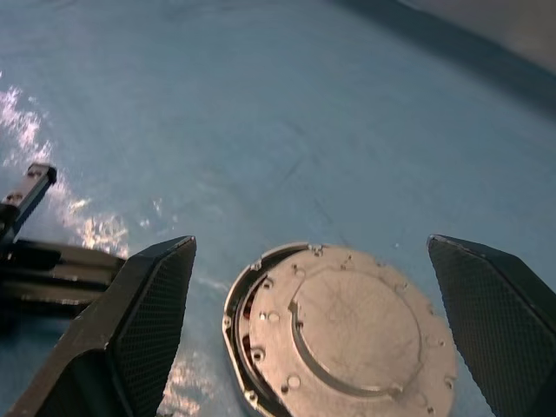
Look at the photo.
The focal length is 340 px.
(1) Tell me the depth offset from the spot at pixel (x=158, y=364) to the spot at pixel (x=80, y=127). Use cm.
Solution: 21.5 centimetres.
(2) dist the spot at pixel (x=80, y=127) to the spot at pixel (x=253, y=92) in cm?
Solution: 16.6 centimetres.
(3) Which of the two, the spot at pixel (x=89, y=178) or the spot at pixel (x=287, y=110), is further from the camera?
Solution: The spot at pixel (x=287, y=110).
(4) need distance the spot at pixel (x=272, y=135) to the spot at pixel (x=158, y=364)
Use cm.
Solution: 26.2 centimetres.
